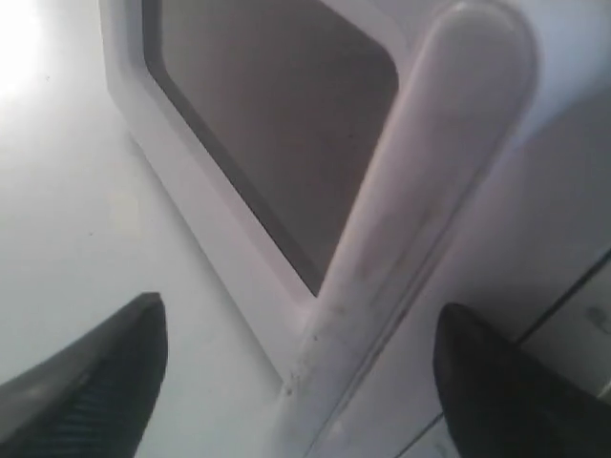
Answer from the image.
To aim the arm at the handle near (x=420, y=190), jog it 2 centimetres to the right and 4 centimetres up.
